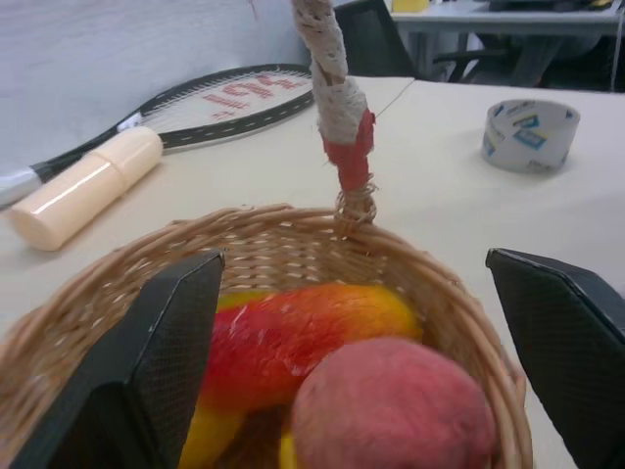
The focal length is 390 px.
Question: 23 centimetres: is the mango at (294, 338) farther than that from the camera?
Answer: no

Question: 30 centimetres: is the peach at (391, 405) farther than that from the camera?
Answer: no

Question: 40 centimetres: is pixel (241, 427) farther than that from the camera?
Answer: no

Question: 9 centimetres: is pixel (289, 227) farther than that from the camera?
Answer: yes

Question: 17 centimetres: is pixel (87, 229) farther than that from the camera?
Answer: yes

Question: 51 centimetres: is pixel (297, 87) farther than that from the camera?
Answer: yes

Question: What is the true 3D distance from pixel (87, 229) to the peach at (391, 405)? In centimeters, please.
Answer: about 39.4 centimetres

Question: What is the distance between the camera and pixel (295, 411)? In centimeters, please.
Answer: about 12.5 centimetres

